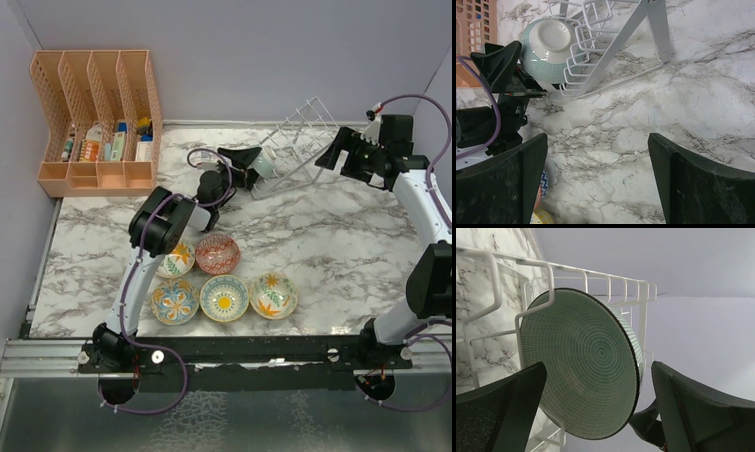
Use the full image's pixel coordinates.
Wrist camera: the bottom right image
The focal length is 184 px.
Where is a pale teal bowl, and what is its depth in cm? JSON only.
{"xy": [587, 377], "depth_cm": 16.2}
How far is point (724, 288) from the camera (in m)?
0.68
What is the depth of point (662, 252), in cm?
44.7
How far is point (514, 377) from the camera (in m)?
0.11
